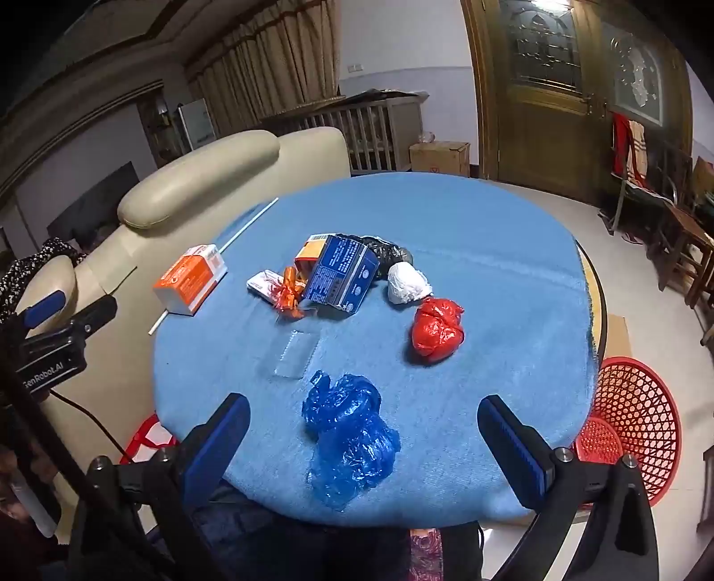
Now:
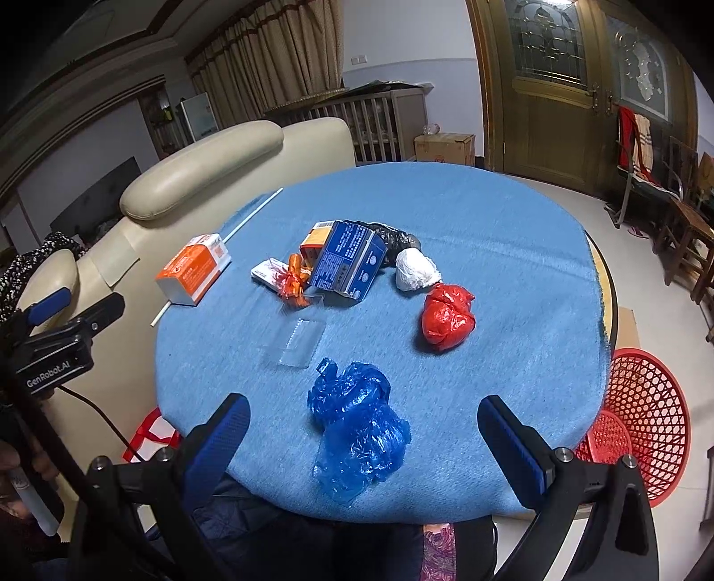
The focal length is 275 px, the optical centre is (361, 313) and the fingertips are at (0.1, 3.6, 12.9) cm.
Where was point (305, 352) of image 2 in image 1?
[299, 363]
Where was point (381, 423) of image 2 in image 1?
[371, 432]
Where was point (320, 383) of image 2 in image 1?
[314, 394]
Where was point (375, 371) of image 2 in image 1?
[366, 383]
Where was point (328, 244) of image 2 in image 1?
[322, 258]
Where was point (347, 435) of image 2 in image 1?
[339, 443]
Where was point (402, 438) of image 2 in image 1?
[391, 447]
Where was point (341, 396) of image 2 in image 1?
[334, 407]
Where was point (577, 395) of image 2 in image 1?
[563, 404]
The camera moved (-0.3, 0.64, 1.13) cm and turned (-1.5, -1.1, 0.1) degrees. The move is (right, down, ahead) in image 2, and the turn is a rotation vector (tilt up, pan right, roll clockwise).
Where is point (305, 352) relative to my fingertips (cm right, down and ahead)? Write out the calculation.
Match in image 1: (299, 363)
Lens distortion: small
With the camera's turn undone = (299, 363) rotated by (1.5, 1.1, -0.1) degrees = (305, 356)
Shift in y = 356 - 352 = 4 px, too small to triangulate
Estimated depth ~ 31.5 cm
Right of the camera ~ -6.6 cm
Down from the camera ~ 4.6 cm
Offset = (right, down, depth) - fingertips = (-6.6, 4.6, 31.5) - (0.1, 3.6, 12.9) = (-6.7, 1.0, 18.6) cm
Between the fingers? no
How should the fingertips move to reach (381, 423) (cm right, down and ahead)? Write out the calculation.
Match in image 1: (371, 432)
Lens distortion: small
With the camera's turn undone = (371, 432) rotated by (1.5, 1.1, -0.1) degrees = (376, 424)
Shift in x = 376 - 381 = -5 px, too small to triangulate
Estimated depth ~ 18.9 cm
Right of the camera ~ 1.4 cm
Down from the camera ~ 8.0 cm
Offset = (right, down, depth) - fingertips = (1.4, 8.0, 18.9) - (0.1, 3.6, 12.9) = (1.3, 4.4, 6.0) cm
Between the fingers? no
